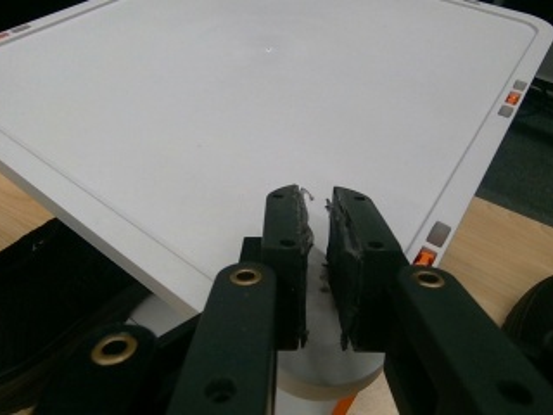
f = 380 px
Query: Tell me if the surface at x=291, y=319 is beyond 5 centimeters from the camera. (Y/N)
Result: Y
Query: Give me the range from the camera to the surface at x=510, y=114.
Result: 15.5 centimeters
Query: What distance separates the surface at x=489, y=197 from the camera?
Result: 122.7 centimeters
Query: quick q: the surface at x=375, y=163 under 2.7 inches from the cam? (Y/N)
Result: N
